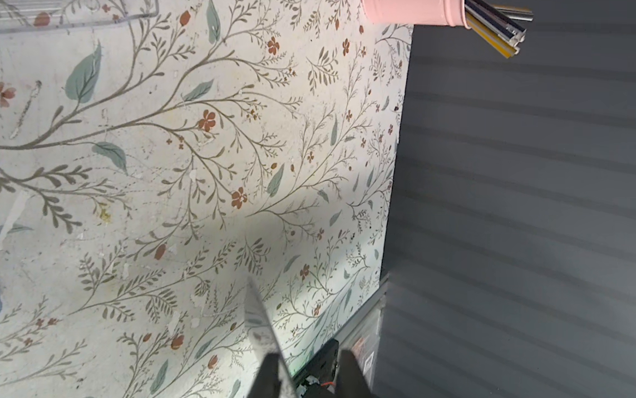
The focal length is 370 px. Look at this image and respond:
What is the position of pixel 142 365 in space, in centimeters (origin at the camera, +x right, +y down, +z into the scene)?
(-12.9, 11.3, 28.4)

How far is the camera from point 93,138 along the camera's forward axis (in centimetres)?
20.8

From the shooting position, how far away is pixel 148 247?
0.854ft

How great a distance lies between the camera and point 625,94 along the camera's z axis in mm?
505

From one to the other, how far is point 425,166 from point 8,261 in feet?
1.963

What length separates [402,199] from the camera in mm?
707

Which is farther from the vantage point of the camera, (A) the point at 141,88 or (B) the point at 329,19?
(B) the point at 329,19

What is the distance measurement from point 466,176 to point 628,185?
0.689 feet

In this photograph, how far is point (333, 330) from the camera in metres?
0.572

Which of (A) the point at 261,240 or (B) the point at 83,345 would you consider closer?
(B) the point at 83,345

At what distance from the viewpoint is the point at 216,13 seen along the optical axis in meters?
0.255

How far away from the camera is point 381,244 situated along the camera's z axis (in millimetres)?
674

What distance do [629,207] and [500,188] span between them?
0.160 metres

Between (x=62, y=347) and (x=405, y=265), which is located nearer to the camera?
(x=62, y=347)

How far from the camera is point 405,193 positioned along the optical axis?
2.299ft

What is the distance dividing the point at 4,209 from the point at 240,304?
0.221 metres

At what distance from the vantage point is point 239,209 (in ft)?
1.084

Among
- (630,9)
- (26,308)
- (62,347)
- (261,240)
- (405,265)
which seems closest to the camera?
(26,308)

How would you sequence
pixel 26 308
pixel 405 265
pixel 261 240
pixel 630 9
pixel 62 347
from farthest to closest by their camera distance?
pixel 405 265 > pixel 630 9 > pixel 261 240 > pixel 62 347 > pixel 26 308

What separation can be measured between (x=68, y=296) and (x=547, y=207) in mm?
617

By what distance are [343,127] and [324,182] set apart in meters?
0.068

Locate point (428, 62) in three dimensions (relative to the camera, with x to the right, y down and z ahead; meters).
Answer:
(0.188, -0.220, 0.627)

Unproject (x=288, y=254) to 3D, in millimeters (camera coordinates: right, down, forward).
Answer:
(-33, 55, 420)
